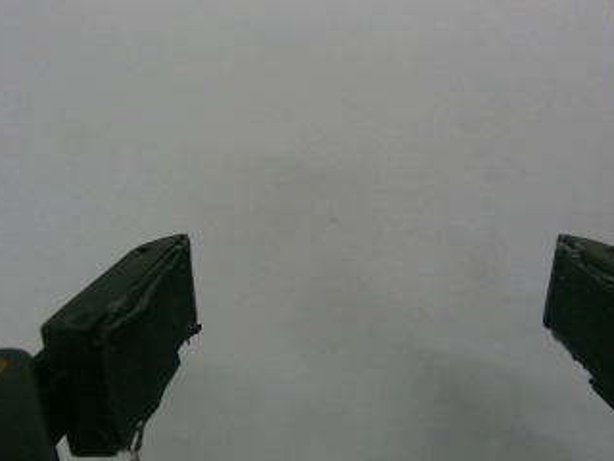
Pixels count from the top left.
### Measure point (x=33, y=75) to point (x=584, y=250), straight line. [inches]
9.9

### How far into the scene is point (x=50, y=227), counting from the camera, in inches?
6.6

### From where the camera sits, does point (x=584, y=250) lie nearer than point (x=588, y=177)? Return a boolean.
True

